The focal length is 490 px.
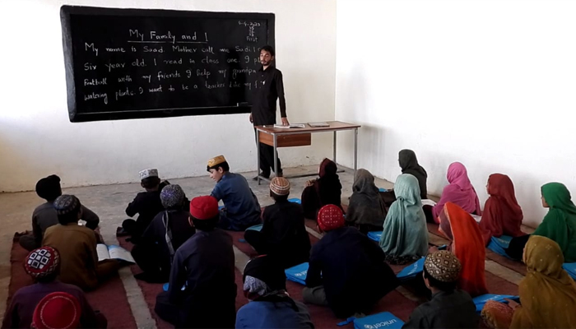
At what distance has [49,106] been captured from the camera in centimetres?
580

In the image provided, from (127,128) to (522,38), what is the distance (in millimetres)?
4559

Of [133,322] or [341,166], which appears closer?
[133,322]

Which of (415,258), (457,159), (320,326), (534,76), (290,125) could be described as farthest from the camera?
(290,125)

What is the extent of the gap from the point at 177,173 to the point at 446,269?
4934mm

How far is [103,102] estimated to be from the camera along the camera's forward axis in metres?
6.04

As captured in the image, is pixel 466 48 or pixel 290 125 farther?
pixel 290 125

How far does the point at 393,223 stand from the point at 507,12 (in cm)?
233

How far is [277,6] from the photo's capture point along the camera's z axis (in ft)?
22.0

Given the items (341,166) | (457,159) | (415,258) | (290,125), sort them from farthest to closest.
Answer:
(341,166)
(290,125)
(457,159)
(415,258)

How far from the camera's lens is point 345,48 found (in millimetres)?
6953

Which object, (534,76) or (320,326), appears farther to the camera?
(534,76)

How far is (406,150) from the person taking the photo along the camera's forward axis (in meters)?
4.72

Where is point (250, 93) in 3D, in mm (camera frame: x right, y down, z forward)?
(-519, -987, 6793)

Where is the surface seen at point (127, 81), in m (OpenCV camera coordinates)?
(-2.00, -1.03, 6.10)

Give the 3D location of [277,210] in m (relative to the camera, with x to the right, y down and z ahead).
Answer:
(-0.07, 0.32, 3.42)

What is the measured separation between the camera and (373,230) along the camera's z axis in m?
4.11

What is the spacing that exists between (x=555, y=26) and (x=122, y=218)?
4.19m

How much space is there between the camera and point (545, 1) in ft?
13.4

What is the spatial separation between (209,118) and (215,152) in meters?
0.47

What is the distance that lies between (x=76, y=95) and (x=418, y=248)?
4.44 metres

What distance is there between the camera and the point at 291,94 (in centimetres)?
698

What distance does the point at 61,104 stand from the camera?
5.85 m
